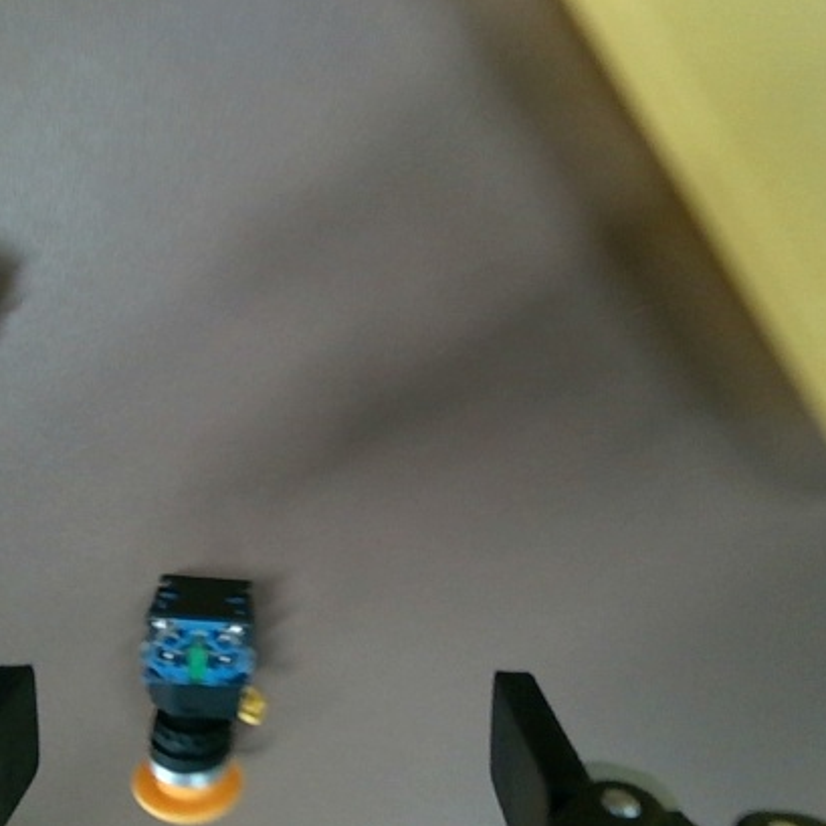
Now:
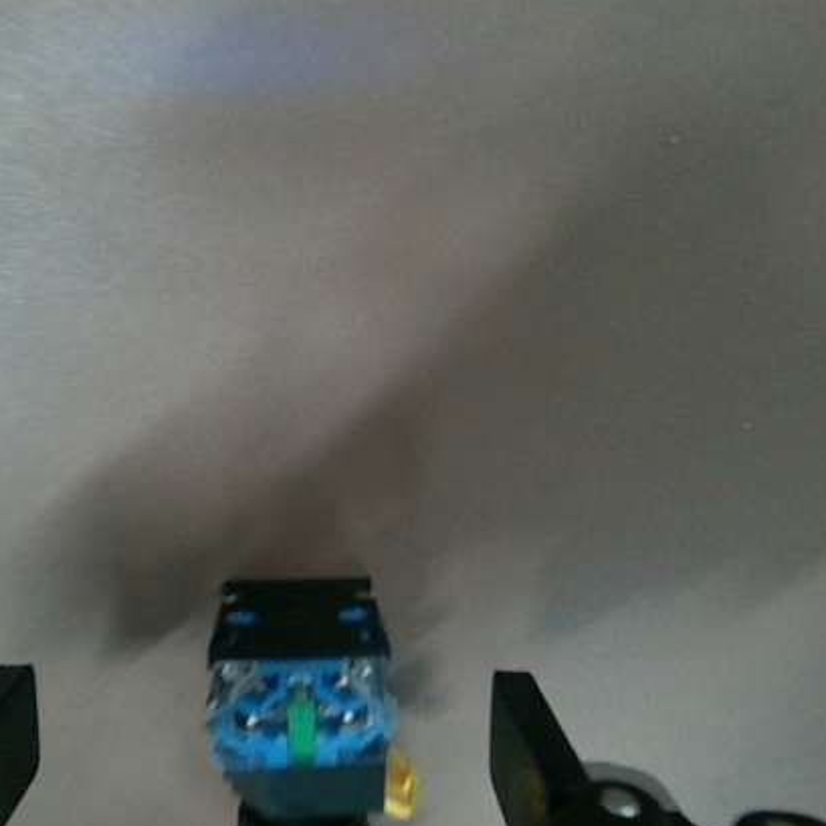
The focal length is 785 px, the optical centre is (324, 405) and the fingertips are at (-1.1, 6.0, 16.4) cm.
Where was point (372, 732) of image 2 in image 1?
[239, 669]
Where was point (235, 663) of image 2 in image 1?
[162, 619]
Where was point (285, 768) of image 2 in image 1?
[185, 685]
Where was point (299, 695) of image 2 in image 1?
[197, 642]
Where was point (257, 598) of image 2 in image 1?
[179, 585]
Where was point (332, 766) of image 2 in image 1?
[213, 687]
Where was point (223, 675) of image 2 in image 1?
[154, 625]
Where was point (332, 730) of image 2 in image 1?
[215, 665]
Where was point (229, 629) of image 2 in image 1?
[161, 600]
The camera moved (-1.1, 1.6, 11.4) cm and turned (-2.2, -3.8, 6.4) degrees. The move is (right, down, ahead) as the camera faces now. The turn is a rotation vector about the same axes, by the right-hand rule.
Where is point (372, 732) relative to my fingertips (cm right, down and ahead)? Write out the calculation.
In image 1: (239, 669)
Lens distortion: small
With the camera's turn undone = (239, 669) rotated by (2.2, 3.8, -6.4) degrees = (320, 640)
Parallax in y = 640 − 732 = -92 px
Pixels from centre = 640 − 405 = 235 px
Depth = (focal length × move down − pixels from centre × move ahead) / parallax = (785 × 1.6 − 235 × 11.4) / (-92) = (1256 − 2679) / (-92) = -1423 / (-92) = 15.5 cm
Right of the camera = (x − centre x) × depth / focal length = (372 − 324) × 15.5 / 785 = 0.9 cm
Down from the camera = (y − centre y) × depth / focal length = (732 − 405) × 15.5 / 785 = 6.5 cm
From the fingertips = (right, down, depth) − fingertips = (0.9, 6.5, 15.5) − (-1.1, 6.0, 16.4) = (2.0, 0.5, -0.9) cm
Between the fingers? maybe
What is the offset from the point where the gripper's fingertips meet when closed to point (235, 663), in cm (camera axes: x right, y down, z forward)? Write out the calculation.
In image 1: (162, 619)
Lens distortion: small
With the camera's turn undone = (162, 619) rotated by (2.2, 3.8, -6.4) degrees = (239, 598)
Parallax in y = 598 − 663 = -65 px
Pixels from centre = 598 − 405 = 193 px
Depth = (focal length × move down − pixels from centre × move ahead) / parallax = (785 × 1.6 − 193 × 11.4) / (-65) = (1256 − 2200.2) / (-65) = -944.2 / (-65) = 14.5 cm
Right of the camera = (x − centre x) × depth / focal length = (235 − 324) × 14.5 / 785 = -1.6 cm
Down from the camera = (y − centre y) × depth / focal length = (663 − 405) × 14.5 / 785 = 4.8 cm
From the fingertips = (right, down, depth) − fingertips = (-1.6, 4.8, 14.5) − (-1.1, 6.0, 16.4) = (-0.5, -1.2, -1.9) cm
Between the fingers? maybe
